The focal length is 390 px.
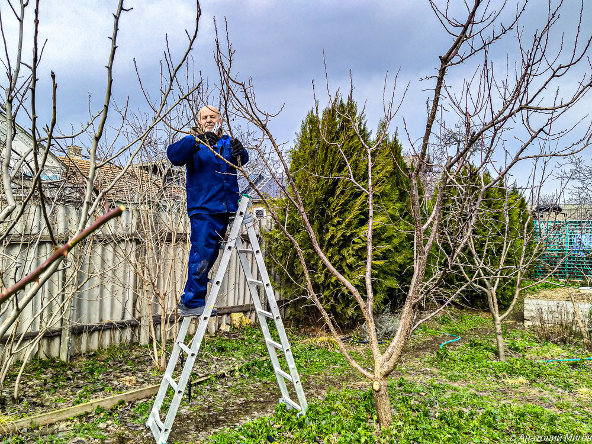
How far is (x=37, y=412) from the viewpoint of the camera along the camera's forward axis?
10.5 ft

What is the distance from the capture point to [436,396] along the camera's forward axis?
3549 millimetres

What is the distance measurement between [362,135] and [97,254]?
4.25m

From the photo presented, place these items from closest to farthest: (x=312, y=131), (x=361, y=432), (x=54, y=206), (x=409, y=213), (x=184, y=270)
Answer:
1. (x=361, y=432)
2. (x=54, y=206)
3. (x=184, y=270)
4. (x=312, y=131)
5. (x=409, y=213)

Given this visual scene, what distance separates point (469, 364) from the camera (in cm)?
477

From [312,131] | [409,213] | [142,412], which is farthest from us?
[409,213]

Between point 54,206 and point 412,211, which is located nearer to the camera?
point 412,211

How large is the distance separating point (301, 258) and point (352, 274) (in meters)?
2.87

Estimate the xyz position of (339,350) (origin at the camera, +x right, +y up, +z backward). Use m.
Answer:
(0.61, -1.78, -5.42)

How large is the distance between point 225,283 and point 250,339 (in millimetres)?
975

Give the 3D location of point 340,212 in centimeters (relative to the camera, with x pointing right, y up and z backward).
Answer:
(69, 15, -608)

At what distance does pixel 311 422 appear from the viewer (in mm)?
2941

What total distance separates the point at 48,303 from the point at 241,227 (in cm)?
200

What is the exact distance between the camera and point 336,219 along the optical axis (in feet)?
19.6

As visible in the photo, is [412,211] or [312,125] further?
[312,125]

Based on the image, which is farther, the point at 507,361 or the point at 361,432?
the point at 507,361

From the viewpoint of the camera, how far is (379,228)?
643 centimetres

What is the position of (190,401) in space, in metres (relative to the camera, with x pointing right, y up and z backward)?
(-0.96, -1.63, -3.53)

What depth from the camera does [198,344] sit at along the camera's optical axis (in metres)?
2.79

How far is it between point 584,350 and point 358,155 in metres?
4.16

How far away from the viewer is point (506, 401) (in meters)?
3.61

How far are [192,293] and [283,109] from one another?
1.62m

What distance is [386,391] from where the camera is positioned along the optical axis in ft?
9.55
